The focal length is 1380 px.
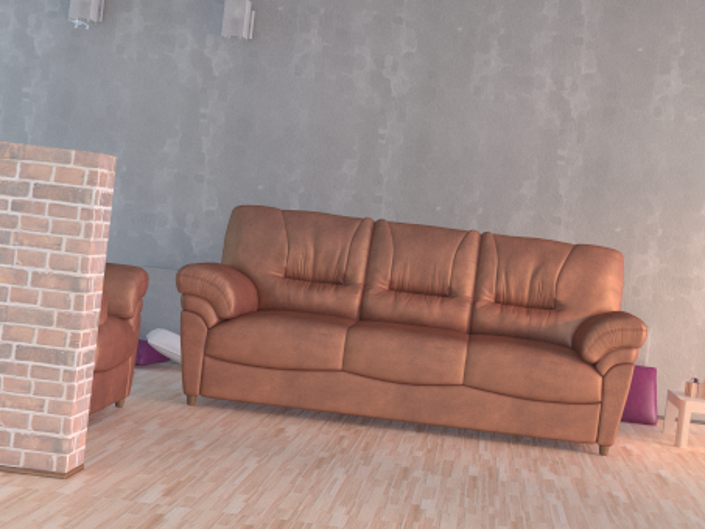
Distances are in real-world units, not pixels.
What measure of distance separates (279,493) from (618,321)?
2.21 m

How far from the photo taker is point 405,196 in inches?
317

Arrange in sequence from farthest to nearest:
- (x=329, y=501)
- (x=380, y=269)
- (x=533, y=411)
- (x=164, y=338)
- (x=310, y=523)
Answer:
(x=164, y=338) → (x=380, y=269) → (x=533, y=411) → (x=329, y=501) → (x=310, y=523)

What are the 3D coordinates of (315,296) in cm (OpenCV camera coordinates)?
(-18, 16, 695)

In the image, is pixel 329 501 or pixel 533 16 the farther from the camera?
pixel 533 16

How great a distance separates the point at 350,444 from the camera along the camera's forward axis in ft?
19.2

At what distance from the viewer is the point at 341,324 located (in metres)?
6.48

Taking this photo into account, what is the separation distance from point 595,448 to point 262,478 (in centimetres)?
216

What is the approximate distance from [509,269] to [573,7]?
1861 millimetres

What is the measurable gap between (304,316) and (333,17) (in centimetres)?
224

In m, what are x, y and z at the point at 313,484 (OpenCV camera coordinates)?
(-0.13, 0.77, 4.87)

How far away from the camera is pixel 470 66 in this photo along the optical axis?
26.3 ft

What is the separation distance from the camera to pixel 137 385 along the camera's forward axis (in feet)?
22.8

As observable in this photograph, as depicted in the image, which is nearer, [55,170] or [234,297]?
[55,170]

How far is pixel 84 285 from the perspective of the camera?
14.8ft

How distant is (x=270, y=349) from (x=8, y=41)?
302 centimetres

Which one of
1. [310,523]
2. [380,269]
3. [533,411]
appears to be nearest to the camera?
[310,523]

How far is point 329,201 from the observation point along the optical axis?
8100mm

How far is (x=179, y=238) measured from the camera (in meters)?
8.19

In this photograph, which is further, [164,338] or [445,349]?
[164,338]

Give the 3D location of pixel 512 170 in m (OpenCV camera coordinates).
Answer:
(0.93, -0.55, 8.00)

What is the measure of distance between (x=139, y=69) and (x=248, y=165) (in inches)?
33.5

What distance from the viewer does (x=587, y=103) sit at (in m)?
7.95
